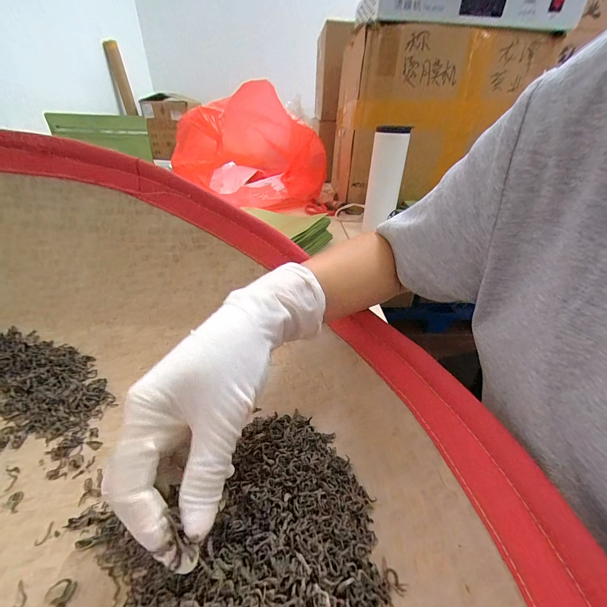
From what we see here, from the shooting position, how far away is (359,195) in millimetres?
797

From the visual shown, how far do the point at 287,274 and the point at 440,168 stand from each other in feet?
2.410

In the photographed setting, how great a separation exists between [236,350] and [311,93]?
63.90 inches

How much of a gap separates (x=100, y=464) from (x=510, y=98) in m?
0.997

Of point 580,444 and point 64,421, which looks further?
point 64,421

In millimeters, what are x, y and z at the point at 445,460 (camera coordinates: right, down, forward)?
(103, 114, 219)

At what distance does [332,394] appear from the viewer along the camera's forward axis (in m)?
0.299

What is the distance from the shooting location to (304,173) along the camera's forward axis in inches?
34.70

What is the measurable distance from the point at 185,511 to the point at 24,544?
13.6 centimetres

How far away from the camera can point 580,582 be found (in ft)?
0.499

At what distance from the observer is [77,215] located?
37.1cm

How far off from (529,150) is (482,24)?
2.278 feet

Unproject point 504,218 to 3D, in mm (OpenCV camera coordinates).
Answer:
(138, -58, 207)

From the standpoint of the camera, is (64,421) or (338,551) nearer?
(338,551)

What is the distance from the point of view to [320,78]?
4.035 feet

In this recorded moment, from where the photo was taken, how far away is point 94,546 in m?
0.187

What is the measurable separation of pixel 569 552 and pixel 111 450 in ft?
1.017

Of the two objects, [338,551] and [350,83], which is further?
[350,83]

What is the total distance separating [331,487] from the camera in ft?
0.712

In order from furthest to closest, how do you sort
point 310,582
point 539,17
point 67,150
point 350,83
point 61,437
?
point 350,83 > point 539,17 > point 67,150 > point 61,437 > point 310,582

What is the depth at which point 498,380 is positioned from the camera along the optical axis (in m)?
0.236

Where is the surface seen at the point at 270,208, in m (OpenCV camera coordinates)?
(-0.088, -0.257, 0.812)

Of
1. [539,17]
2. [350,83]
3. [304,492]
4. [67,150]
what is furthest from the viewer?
[350,83]
